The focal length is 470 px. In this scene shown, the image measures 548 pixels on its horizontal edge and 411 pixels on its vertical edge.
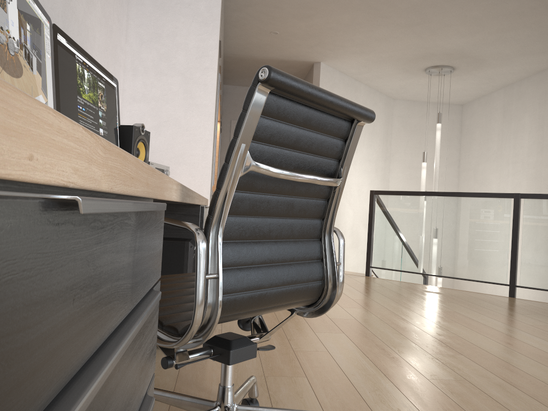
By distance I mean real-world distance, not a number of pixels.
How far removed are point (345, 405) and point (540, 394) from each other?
88 cm

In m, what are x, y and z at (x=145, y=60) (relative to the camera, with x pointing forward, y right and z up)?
(3.11, -0.84, 0.95)

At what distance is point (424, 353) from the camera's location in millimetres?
2481

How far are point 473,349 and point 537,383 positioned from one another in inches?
20.1

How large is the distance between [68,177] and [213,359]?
41.2 inches

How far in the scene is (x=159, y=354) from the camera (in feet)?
7.28

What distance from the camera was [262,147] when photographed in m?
1.06

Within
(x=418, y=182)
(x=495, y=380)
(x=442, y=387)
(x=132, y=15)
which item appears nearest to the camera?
(x=442, y=387)

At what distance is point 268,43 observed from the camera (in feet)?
18.6

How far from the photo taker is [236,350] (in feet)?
4.03

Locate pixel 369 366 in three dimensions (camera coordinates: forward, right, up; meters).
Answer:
(2.21, 0.44, -0.75)

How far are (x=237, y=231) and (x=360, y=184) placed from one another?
20.8ft

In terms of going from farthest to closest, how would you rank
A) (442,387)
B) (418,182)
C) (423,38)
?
(418,182) > (423,38) > (442,387)

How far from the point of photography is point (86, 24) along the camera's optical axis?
225 centimetres

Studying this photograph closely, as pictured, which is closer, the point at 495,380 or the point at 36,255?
the point at 36,255

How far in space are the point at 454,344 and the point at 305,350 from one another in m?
0.91

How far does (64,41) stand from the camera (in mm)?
1663

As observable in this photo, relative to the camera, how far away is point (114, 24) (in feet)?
9.10

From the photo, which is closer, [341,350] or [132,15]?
[341,350]

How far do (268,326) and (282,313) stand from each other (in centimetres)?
39

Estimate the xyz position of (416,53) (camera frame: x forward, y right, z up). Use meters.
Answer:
(5.76, 1.73, 1.84)

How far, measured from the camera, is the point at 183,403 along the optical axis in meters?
1.35

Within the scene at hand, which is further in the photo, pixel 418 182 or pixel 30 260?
pixel 418 182
